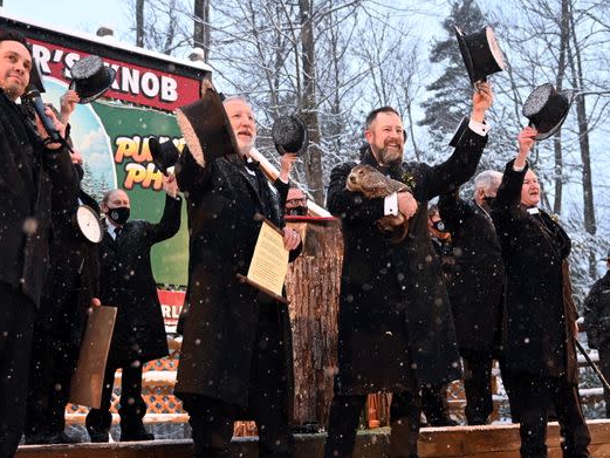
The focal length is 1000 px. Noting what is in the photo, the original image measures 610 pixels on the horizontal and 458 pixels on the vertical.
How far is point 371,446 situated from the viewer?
5.85 metres

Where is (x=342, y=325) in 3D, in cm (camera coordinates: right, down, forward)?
(19, 48, 495)

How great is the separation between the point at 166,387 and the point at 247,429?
3.74 m

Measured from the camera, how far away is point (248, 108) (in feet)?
16.1

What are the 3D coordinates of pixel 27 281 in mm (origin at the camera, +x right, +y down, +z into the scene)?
(-990, 188, 3564)

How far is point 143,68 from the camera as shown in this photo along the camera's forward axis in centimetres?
1118

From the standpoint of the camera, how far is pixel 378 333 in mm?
4806

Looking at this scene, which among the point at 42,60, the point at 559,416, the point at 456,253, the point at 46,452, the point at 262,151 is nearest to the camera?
the point at 46,452

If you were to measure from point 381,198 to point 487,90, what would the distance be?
0.77m

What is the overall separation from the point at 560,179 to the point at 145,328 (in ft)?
68.9

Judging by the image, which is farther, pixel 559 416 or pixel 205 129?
pixel 559 416

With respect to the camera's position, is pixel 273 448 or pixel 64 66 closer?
pixel 273 448

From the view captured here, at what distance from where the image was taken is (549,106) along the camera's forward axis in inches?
224

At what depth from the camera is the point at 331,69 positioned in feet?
63.9

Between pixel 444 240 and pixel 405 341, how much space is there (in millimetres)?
3657

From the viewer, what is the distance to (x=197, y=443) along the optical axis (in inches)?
174

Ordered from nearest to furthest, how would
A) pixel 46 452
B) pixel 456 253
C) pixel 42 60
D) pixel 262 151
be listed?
pixel 46 452
pixel 456 253
pixel 42 60
pixel 262 151

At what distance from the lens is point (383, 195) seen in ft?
15.7

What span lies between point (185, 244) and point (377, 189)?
6784 mm

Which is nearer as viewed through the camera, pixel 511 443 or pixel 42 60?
pixel 511 443

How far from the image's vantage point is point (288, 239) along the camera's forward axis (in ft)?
15.3

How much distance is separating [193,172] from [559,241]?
108 inches

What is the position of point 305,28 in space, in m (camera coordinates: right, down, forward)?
(0.00, -3.59, 18.06)
